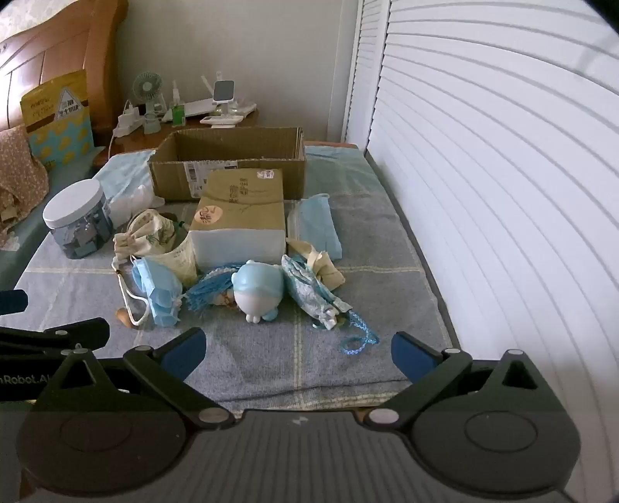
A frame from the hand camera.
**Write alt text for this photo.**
A black robot gripper faces a cloth-covered surface holding cardboard boxes, a lidded jar, small pouches and a plush-like toy.

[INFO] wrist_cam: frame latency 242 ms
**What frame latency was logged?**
242 ms

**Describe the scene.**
A cloth-covered surface holds cardboard boxes, a clear jar with a white lid, small fabric items and a round toy. Behind it are a small fan and a green bottle, with a wooden headboard to the left and white slatted panels to the right. Black gripper parts fill the foreground.

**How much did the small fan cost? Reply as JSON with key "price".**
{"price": "can't tell from the photo"}

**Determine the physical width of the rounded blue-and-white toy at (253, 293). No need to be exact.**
roughly 5cm

